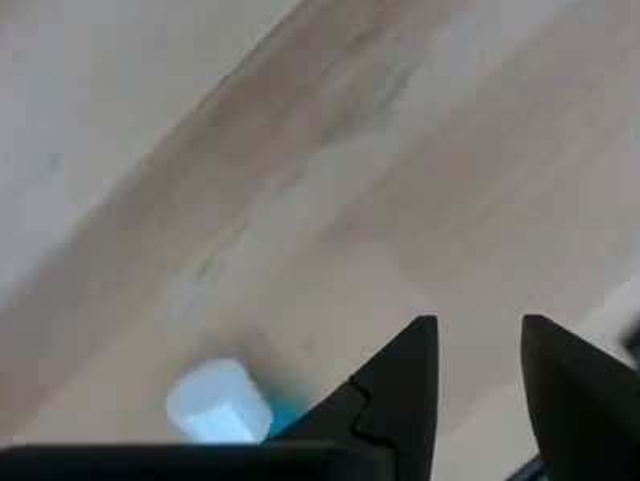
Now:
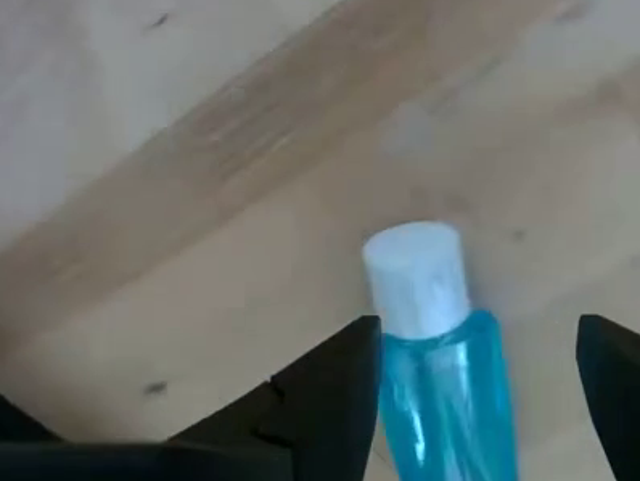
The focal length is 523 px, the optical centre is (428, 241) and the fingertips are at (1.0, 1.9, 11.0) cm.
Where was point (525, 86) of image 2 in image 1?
[271, 242]
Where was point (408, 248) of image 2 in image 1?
[205, 389]
